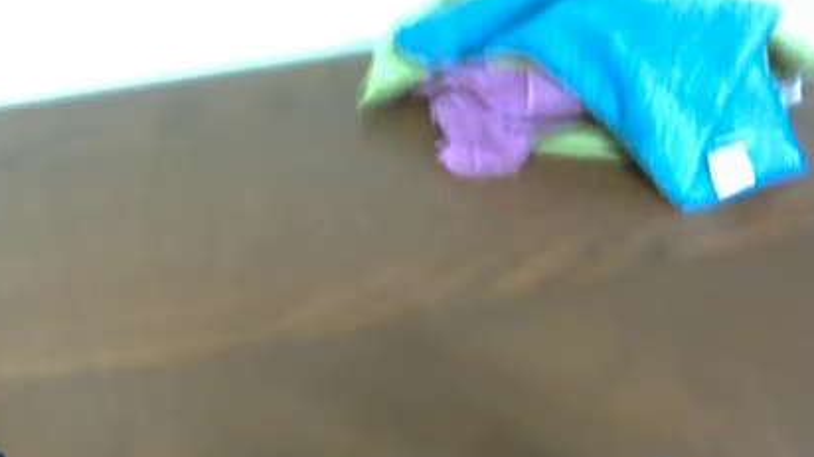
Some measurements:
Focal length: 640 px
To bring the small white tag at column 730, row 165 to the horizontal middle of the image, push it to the left.
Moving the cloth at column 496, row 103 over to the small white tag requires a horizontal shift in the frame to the right.
